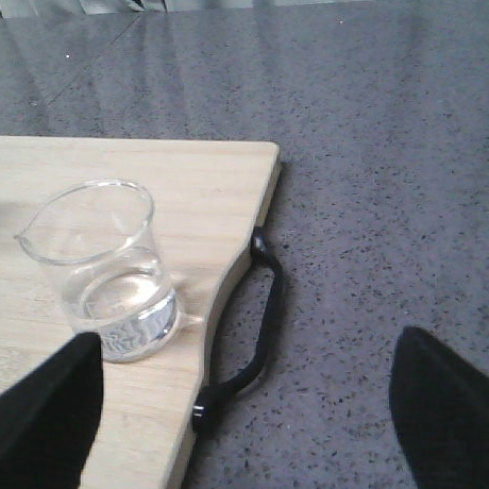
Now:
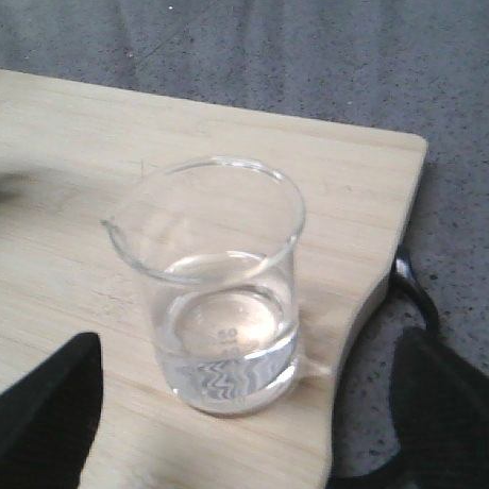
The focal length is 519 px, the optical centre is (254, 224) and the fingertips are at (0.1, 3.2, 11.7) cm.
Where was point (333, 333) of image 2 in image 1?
[205, 294]
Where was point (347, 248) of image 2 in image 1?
[216, 234]
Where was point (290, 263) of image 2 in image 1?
[151, 241]
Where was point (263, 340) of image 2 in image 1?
[146, 303]
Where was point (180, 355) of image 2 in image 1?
[90, 325]
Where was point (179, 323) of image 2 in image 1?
[86, 303]
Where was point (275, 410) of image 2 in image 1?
[164, 351]
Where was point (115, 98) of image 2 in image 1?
[23, 145]
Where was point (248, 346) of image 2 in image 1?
[136, 308]
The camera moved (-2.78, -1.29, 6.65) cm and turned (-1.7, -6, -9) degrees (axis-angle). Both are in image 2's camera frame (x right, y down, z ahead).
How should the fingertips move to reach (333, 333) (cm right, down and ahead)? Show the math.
Same point in image 1: (205, 294)
Lens distortion: small
With the camera's turn undone = (205, 294) rotated by (1.7, 6, 9) degrees = (250, 274)
Disparity in x = 250 − 333 = -83 px
Pixels from centre = 250 − 254 = -4 px
Depth = (focal length × move right − pixels from centre × move ahead) / disparity = (519 × (-2.78) − (-4) × 6.65) / (-83) = (-1442.82 − (-26.6)) / (-83) = -1416.22 / (-83) = 17.1 cm
Right of the camera = (x − centre x) × depth / focal length = (333 − 254) × 17.1 / 519 = 2.6 cm
Down from the camera = (y − centre y) × depth / focal length = (333 − 224) × 17.1 / 519 = 3.6 cm
From the fingertips = (right, down, depth) − fingertips = (2.6, 3.6, 17.1) − (0.1, 3.2, 11.7) = (2.5, 0.4, 5.4) cm
Between the fingers? no
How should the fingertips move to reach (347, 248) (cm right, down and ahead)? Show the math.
Same point in image 1: (216, 234)
Lens distortion: small
With the camera's turn undone = (216, 234) rotated by (1.7, 6, 9) degrees = (270, 217)
Disparity in x = 270 − 347 = -77 px
Pixels from centre = 270 − 254 = 16 px
Depth = (focal length × move right − pixels from centre × move ahead) / disparity = (519 × (-2.78) − 16 × 6.65) / (-77) = (-1442.82 − 106.4) / (-77) = -1549.22 / (-77) = 20.1 cm
Right of the camera = (x − centre x) × depth / focal length = (347 − 254) × 20.1 / 519 = 3.6 cm
Down from the camera = (y − centre y) × depth / focal length = (248 − 224) × 20.1 / 519 = 0.9 cm
From the fingertips = (right, down, depth) − fingertips = (3.6, 0.9, 20.1) − (0.1, 3.2, 11.7) = (3.5, -2.3, 8.4) cm
Between the fingers? no
